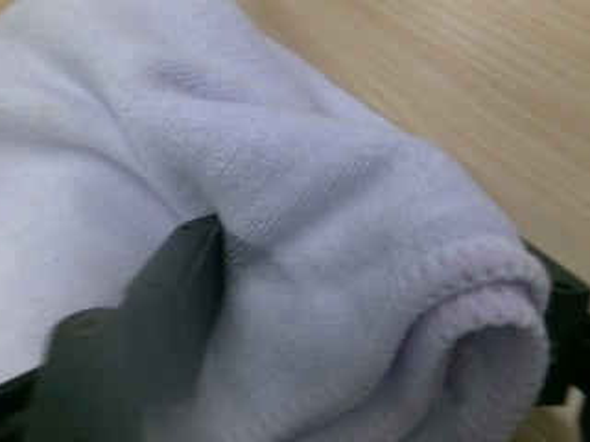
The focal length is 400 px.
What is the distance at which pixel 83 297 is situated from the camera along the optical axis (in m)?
0.114

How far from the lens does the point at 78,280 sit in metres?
0.117

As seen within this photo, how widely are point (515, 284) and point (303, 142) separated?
0.048m

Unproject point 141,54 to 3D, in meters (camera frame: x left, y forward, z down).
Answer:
(0.045, 0.117, -0.049)

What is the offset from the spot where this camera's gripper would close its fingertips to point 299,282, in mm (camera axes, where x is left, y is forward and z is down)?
(10, -30, 6)

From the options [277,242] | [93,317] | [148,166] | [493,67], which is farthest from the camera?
[493,67]

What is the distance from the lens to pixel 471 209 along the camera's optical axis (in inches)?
2.83

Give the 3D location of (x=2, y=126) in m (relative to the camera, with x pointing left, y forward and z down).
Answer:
(0.104, 0.144, -0.034)

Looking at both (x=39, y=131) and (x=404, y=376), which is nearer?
(x=404, y=376)

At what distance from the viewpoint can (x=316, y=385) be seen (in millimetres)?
77

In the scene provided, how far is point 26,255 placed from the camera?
0.124 meters

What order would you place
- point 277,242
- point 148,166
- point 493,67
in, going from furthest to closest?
point 493,67
point 148,166
point 277,242

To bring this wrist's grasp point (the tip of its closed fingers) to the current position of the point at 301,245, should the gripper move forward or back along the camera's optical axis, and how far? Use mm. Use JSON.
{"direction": "back", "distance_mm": 28}

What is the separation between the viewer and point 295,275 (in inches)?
3.28

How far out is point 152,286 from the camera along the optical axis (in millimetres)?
71

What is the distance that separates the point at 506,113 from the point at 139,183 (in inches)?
4.71

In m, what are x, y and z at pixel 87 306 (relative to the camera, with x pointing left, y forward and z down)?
(0.058, 0.113, 0.024)

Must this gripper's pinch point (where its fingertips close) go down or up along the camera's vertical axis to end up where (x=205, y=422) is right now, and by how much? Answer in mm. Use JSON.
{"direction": "down", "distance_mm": 36}

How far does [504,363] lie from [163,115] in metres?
0.090

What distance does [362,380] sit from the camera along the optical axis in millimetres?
73

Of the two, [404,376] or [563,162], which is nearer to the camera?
[404,376]

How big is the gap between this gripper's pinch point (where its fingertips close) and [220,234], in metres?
0.034

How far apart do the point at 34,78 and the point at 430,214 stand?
0.492 feet

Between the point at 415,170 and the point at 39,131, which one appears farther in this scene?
the point at 39,131

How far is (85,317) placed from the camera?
6.6cm

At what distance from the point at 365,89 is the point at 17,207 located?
0.125 m

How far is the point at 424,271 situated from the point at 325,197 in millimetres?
27
